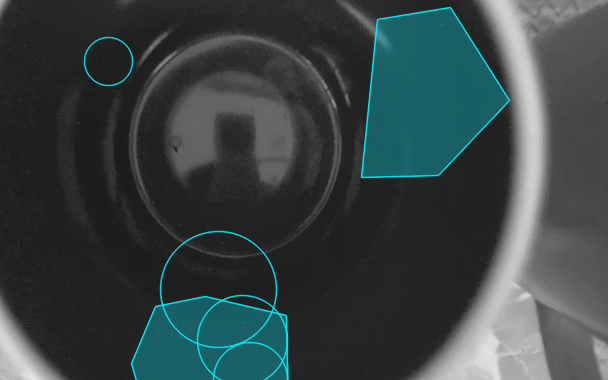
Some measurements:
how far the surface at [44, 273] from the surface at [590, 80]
11.1 centimeters.
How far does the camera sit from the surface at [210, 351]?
7.1 centimeters.
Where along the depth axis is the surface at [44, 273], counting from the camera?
5.4 centimeters.
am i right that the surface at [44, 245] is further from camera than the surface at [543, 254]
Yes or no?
No.
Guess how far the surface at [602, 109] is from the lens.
7.8 centimeters.
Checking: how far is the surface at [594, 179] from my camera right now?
7.9 centimeters.
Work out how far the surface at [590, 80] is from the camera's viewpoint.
8.1 centimeters.
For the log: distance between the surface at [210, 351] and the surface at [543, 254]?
8.0 centimeters.
